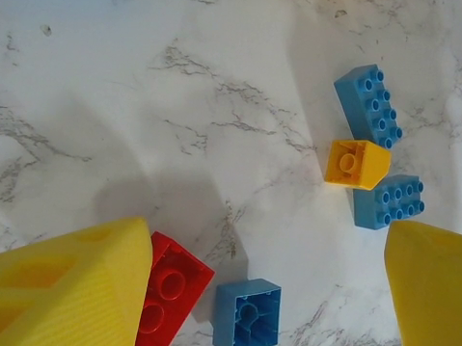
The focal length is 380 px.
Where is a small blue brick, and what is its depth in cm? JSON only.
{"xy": [247, 315], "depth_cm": 21.0}
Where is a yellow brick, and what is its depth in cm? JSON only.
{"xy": [354, 163], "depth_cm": 25.9}
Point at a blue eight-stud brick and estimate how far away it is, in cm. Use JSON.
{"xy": [367, 105], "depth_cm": 27.0}
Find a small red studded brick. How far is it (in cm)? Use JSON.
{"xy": [172, 296], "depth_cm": 17.4}
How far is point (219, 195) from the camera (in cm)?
21.7
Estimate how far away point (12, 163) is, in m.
0.156
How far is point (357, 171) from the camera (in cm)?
25.9
